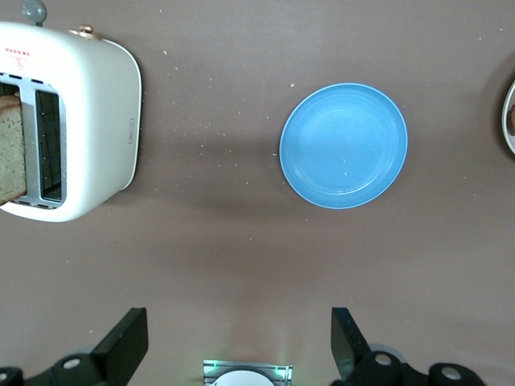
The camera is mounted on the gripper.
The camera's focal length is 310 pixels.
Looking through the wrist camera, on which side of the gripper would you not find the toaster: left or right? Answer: right
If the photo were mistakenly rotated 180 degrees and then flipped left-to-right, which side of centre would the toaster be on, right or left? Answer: left
